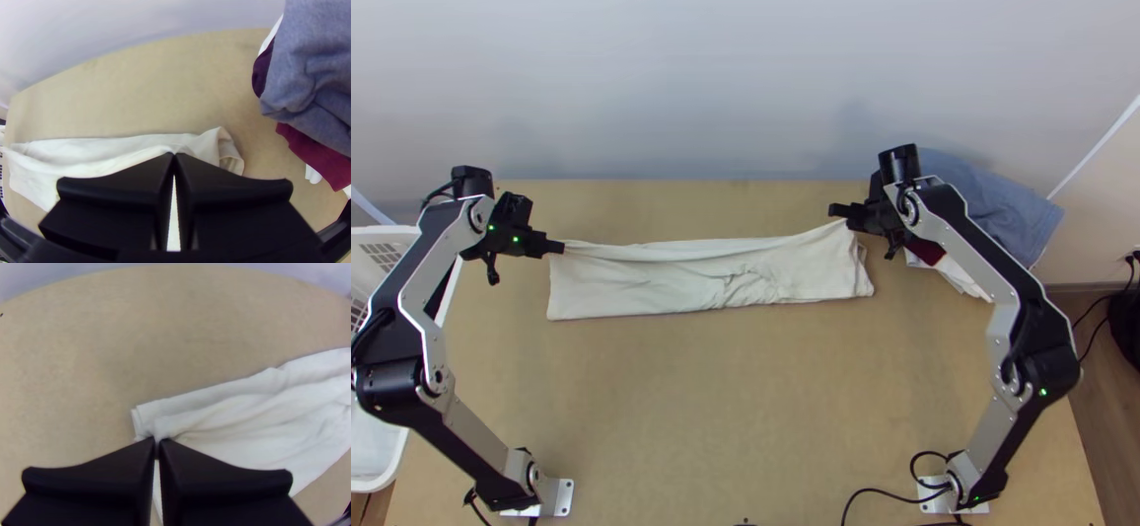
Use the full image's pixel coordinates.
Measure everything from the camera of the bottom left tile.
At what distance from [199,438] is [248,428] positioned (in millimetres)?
58

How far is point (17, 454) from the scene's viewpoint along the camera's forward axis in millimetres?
151

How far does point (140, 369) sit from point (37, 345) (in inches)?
5.31

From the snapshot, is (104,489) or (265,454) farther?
(265,454)

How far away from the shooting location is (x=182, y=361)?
0.207 m

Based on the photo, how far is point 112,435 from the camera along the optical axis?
177mm

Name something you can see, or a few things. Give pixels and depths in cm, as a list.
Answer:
- t-shirt (259, 421): 19.3 cm

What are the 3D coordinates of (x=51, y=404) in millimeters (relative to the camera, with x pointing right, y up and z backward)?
(-130, -11, -172)

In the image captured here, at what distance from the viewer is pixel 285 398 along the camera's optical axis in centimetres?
19.5

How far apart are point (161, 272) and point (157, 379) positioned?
165 mm

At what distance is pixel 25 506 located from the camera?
0.032 metres

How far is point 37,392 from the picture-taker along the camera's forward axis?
0.172 meters

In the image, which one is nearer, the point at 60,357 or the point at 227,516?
the point at 227,516

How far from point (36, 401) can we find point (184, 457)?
186 millimetres

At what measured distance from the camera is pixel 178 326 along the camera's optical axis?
0.217 m

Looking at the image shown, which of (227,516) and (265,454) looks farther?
(265,454)

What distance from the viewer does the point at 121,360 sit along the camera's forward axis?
196 millimetres

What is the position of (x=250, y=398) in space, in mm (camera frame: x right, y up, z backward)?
(75, -4, -182)
